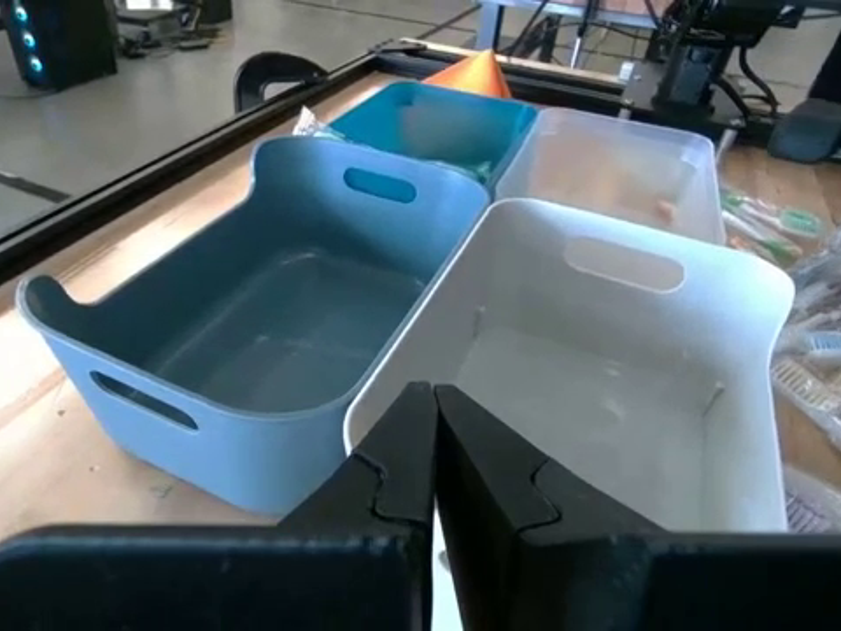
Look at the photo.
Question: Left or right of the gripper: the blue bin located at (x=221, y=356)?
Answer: Left

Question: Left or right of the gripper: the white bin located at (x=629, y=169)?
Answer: Right

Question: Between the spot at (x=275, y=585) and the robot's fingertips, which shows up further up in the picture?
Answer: The robot's fingertips

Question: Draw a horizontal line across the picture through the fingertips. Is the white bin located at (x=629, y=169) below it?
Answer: No

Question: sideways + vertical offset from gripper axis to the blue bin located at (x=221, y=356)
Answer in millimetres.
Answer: 94 mm to the left / 66 mm down

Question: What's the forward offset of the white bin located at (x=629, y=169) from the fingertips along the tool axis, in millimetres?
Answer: 382 mm

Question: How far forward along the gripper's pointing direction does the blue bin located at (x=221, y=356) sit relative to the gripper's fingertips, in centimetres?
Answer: 18.2 cm

